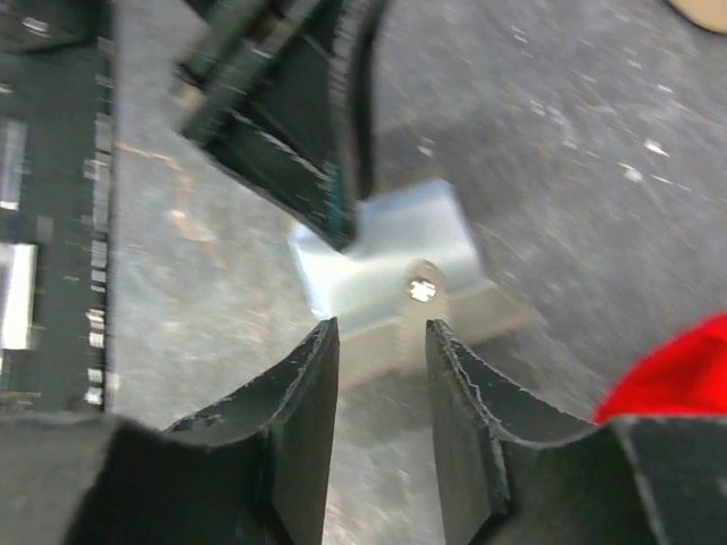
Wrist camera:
Give the depth of the spot at (193,136) relative to the camera. In inches, please. Answer in JSON.
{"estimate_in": 7.5}
How far apart, point to point, are the spot at (456,44) and the spot at (621,150) (inches)? Answer in JSON.
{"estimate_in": 5.3}
Camera-to-spot at (456,44) range (inches)? Answer in JSON.
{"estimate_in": 13.4}
What depth would a depth sensor at the camera report for the spot at (621,150) (inches)? Answer in JSON.
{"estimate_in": 11.8}
How far off is the spot at (69,40) from whoever took this picture (inches)? Answer in JSON.
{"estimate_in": 14.6}
